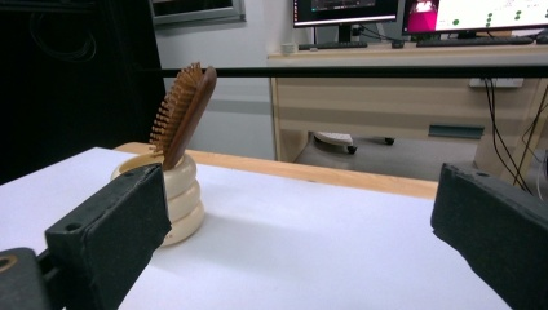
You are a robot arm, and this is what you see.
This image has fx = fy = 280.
Operator: Actual length of the hairbrush, please. Answer in centimeters. Just the number.
Robot: 11.0
